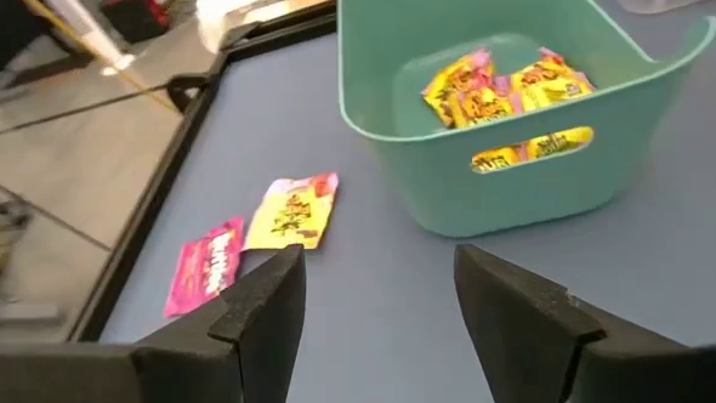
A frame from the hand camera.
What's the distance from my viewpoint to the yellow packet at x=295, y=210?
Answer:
approximately 34.6 cm
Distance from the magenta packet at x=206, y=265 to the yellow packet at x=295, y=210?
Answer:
approximately 9.3 cm
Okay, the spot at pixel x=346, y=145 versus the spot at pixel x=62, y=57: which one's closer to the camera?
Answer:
the spot at pixel x=346, y=145
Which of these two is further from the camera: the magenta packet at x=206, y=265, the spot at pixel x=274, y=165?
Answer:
the spot at pixel x=274, y=165
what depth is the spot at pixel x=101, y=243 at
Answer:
approximately 188.7 cm
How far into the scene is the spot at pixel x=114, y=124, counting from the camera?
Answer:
approximately 277.7 cm
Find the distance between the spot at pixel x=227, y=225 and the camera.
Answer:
approximately 36.9 cm
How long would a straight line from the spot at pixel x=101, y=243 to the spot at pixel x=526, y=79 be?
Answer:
approximately 212.0 cm
